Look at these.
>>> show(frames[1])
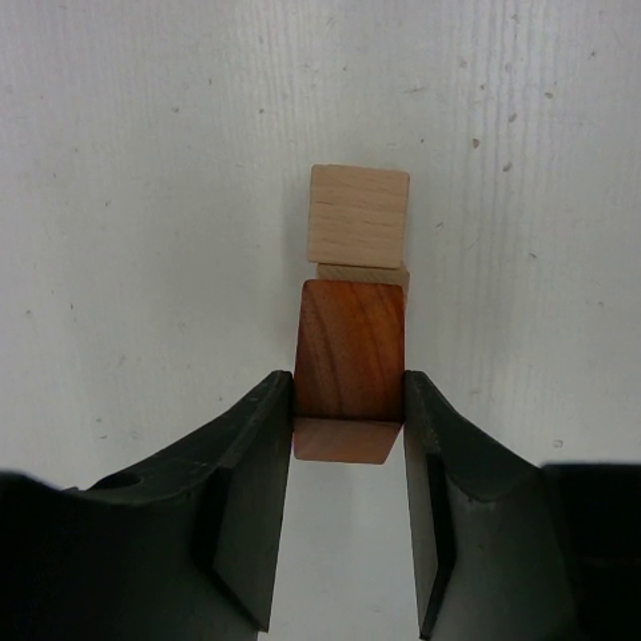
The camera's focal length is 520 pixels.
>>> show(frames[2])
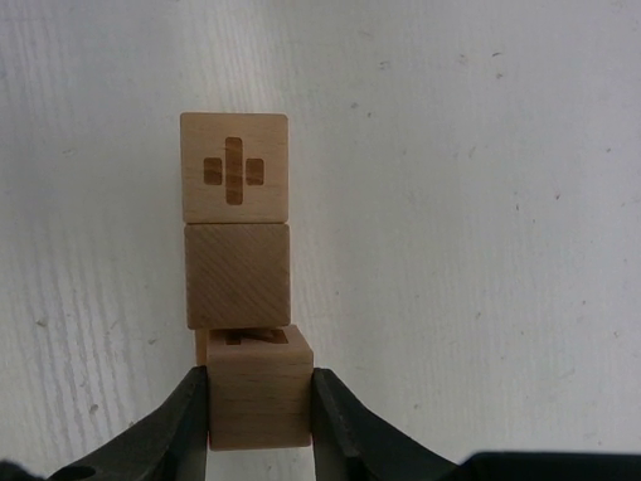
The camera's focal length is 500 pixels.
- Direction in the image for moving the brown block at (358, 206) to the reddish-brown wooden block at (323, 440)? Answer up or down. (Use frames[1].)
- down
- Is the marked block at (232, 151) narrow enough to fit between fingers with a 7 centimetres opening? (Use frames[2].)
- yes
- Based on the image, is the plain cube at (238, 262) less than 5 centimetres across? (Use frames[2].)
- yes
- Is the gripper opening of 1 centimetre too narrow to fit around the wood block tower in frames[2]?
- yes
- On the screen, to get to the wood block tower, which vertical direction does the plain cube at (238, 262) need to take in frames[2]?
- down
